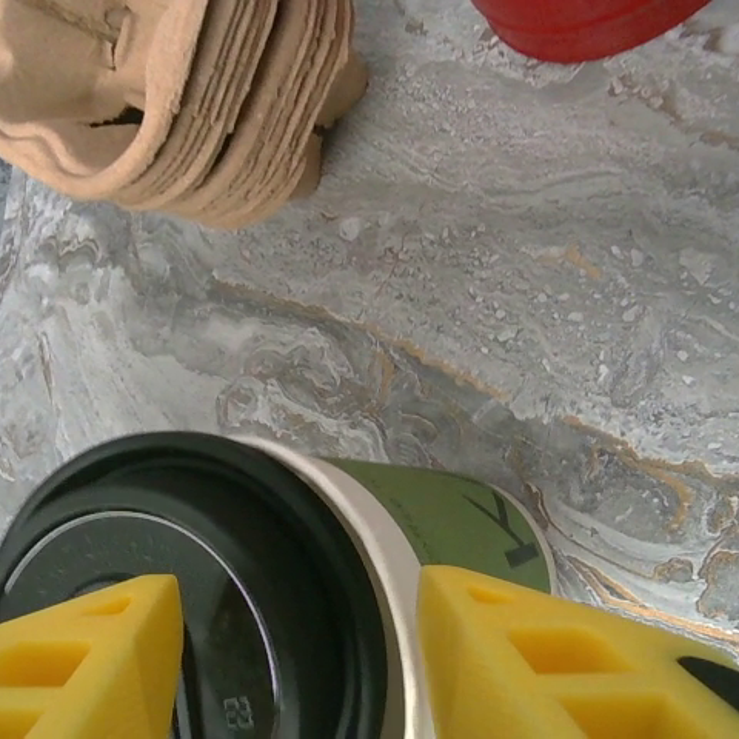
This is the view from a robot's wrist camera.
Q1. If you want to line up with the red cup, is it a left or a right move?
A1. right

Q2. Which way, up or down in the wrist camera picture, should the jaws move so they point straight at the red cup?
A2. up

